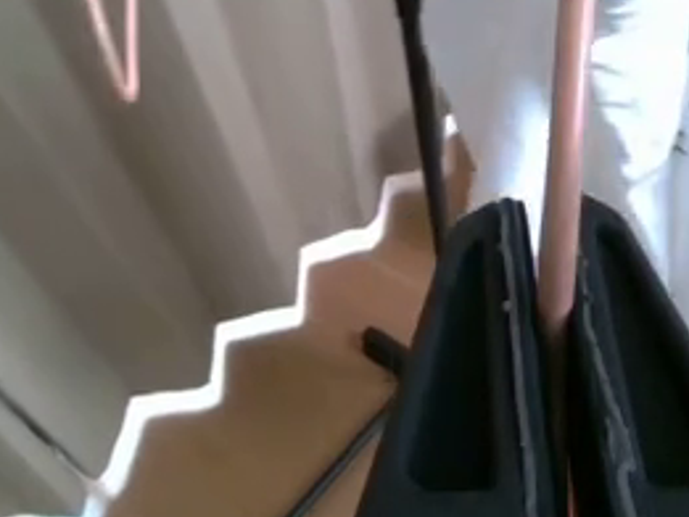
Q1. Depth to the spot at pixel x=62, y=420, please. Answer in inches. Format: JSON
A1. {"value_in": 47.1}

Q2. Depth to the spot at pixel x=230, y=360, please. Answer in inches. Format: JSON
A2. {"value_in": 57.0}

Q3. Depth to the spot at pixel x=19, y=241, please. Answer in inches. Format: JSON
A3. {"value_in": 42.1}

Q4. Depth to the spot at pixel x=183, y=109, please. Answer in inches. Format: JSON
A4. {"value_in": 44.1}

Q5. Depth to the spot at pixel x=241, y=468, please. Answer in inches. Format: JSON
A5. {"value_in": 52.0}

